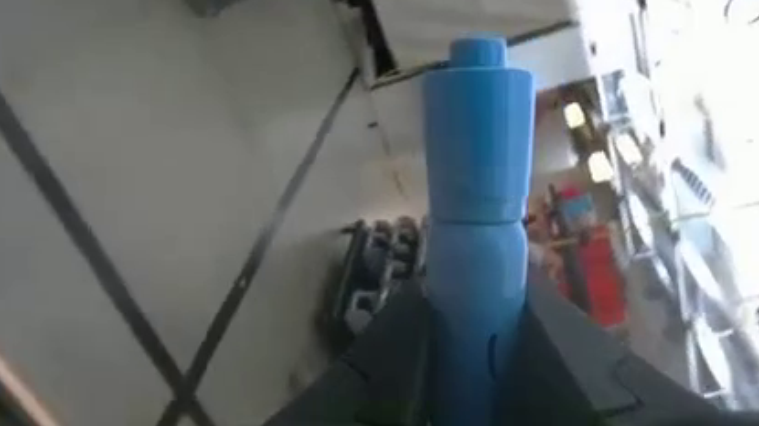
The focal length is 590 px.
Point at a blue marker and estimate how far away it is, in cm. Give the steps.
Pixel: (478, 94)
Edges: (427, 284), (523, 284)
Size in pixels = 523 - 427 = 96 px
Real size ≈ 1.5 cm
Distance from the camera = focal length * real size / size in pixels = 590 * 1.5 / 96 = 9.2 cm
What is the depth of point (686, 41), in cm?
436.0
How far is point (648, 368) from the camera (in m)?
0.07
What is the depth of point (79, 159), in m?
1.60
